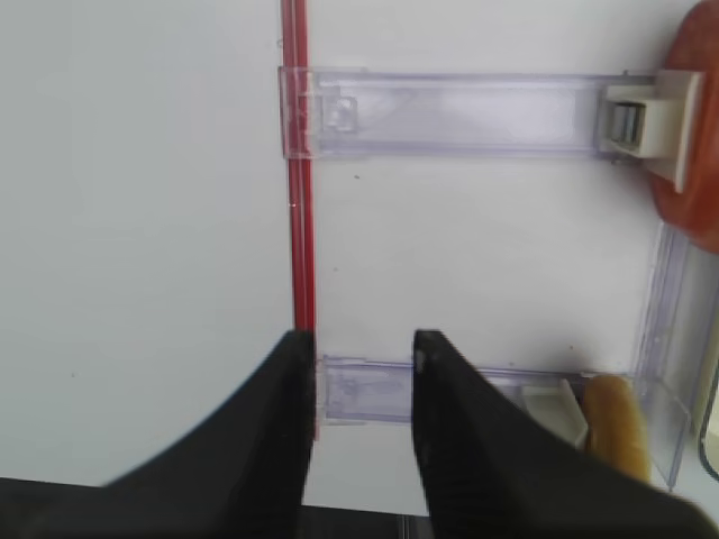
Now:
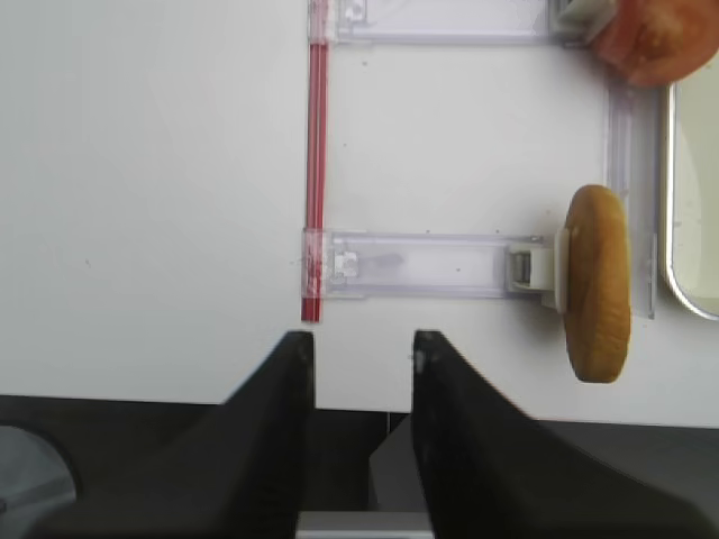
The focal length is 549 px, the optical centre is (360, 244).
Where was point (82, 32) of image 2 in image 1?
[9, 140]
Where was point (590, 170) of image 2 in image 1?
[630, 302]
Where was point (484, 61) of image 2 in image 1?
[508, 176]
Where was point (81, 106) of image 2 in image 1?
[29, 226]
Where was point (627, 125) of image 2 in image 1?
[681, 250]
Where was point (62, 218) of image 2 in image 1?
[37, 341]
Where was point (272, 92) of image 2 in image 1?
[247, 212]
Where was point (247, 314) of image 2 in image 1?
hidden
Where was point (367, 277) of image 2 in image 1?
[367, 404]
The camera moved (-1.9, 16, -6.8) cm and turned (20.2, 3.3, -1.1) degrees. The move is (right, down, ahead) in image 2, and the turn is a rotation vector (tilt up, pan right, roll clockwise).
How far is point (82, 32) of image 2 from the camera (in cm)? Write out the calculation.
In image 1: (9, 140)
Lens distortion: small
Without the rotation = (9, 140) rotated by (-20.2, -3.3, 1.1) degrees = (-35, 328)
Shift in y = 328 - 32 = 296 px
Pixels from centre = 328 - 244 = 84 px
Depth = (focal length * move down - pixels from centre * move ahead) / shift = (549 * 16 - 84 * (-6.8)) / 296 = (8784 - (-571.2)) / 296 = 9355.2 / 296 = 31.6 cm
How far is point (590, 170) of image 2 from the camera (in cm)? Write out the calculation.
In image 1: (630, 302)
Lens distortion: small
Without the rotation = (630, 302) rotated by (-20.2, -3.3, 1.1) degrees = (615, 515)
Shift in y = 515 - 170 = 345 px
Pixels from centre = 515 - 244 = 271 px
Depth = (focal length * move down - pixels from centre * move ahead) / shift = (549 * 16 - 271 * (-6.8)) / 345 = (8784 - (-1842.8)) / 345 = 10626.8 / 345 = 30.8 cm
